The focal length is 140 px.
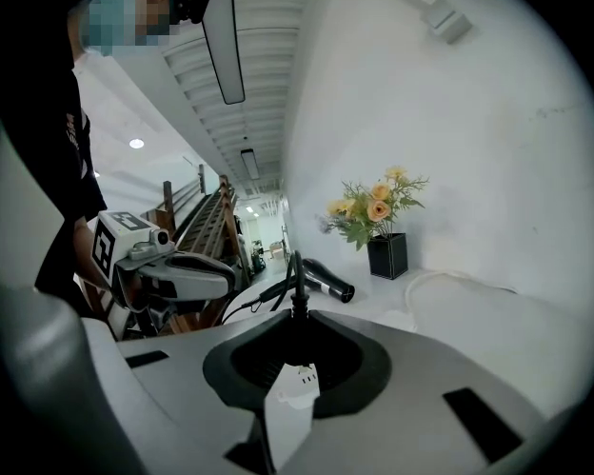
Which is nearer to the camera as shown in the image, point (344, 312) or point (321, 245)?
point (344, 312)

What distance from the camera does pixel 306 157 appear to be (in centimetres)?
133.5

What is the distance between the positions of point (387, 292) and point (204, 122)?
8.924 ft

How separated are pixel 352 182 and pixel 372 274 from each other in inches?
18.66

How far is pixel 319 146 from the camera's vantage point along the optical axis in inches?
37.91

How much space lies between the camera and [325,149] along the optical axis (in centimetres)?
89.2

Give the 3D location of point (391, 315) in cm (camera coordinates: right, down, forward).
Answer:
(17.0, 14.1, 21.1)

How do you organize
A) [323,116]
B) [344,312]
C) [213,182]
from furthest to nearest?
[213,182]
[323,116]
[344,312]

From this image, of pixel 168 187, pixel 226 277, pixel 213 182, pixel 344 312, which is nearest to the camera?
pixel 226 277

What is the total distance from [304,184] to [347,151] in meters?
1.004

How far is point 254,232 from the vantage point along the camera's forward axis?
12.984 feet

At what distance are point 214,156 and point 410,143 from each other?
3.085 meters

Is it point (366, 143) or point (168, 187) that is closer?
point (366, 143)

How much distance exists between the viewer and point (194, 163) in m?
3.844

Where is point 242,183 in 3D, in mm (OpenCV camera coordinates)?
(-1579, -1567, 3866)

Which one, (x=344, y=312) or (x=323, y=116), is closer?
(x=344, y=312)

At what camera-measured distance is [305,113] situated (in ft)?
3.451

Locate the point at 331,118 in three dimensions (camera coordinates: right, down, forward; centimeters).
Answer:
(20.1, -70.1, 69.1)

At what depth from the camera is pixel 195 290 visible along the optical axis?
13.4 cm

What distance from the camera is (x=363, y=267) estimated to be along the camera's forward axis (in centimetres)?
51.9

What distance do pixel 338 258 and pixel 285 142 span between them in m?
2.180

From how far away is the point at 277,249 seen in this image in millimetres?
4003

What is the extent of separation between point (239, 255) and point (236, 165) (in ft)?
6.980
